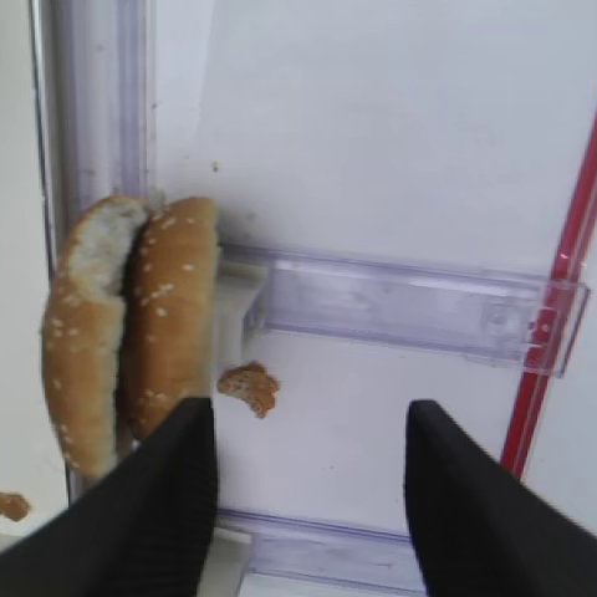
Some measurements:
Robot self-check: advance 9.2 cm in gripper direction; still short of the bun seen at (86, 310)?
A) No
B) Yes
=> A) No
Figure out whether the bun seen at (86, 310) lies left or right of the hand.
A) left
B) right
=> A) left
The crumb seen at (249, 382), left of the hand or right of it?
A) right
B) left
=> B) left
At what distance from the camera does the crumb seen at (249, 382) appear?
A) 25 cm
B) 43 cm
=> A) 25 cm
